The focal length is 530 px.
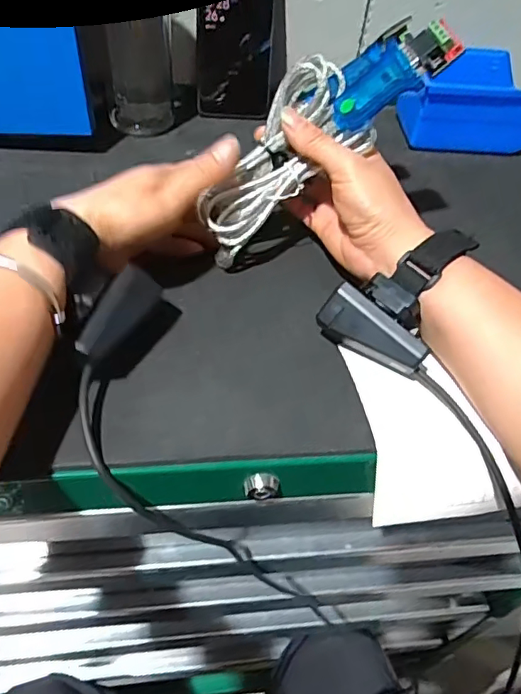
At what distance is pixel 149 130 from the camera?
1.840 feet

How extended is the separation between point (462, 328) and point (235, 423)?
146 millimetres

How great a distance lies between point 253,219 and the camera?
385 millimetres

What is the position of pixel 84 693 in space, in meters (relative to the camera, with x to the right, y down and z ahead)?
(-0.184, 0.361, 0.557)

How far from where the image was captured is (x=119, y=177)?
1.099 feet

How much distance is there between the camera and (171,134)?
557 mm

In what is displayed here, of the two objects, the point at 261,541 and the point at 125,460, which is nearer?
the point at 125,460

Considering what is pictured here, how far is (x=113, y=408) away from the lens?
0.314 meters

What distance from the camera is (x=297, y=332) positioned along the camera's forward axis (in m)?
0.370

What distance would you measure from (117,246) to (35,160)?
8.77 inches

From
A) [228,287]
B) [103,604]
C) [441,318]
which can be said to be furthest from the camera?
[103,604]

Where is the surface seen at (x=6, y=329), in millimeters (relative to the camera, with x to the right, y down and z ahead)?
(-120, -8, 252)

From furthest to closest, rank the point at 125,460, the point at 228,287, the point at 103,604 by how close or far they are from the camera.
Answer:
the point at 103,604 → the point at 228,287 → the point at 125,460

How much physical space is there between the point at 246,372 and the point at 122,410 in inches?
3.14

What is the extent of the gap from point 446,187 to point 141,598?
19.39 inches

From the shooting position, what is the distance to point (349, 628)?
1.978 ft

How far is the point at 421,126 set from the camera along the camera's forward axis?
550 mm

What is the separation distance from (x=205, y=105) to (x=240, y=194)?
1.446ft

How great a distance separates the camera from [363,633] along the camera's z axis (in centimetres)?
60.6

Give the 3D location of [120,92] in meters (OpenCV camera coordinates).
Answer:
(-0.140, -0.255, 0.535)

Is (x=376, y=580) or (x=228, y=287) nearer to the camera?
(x=228, y=287)

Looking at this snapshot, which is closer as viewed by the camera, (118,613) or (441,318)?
(441,318)

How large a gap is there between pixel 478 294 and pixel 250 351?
0.477 feet
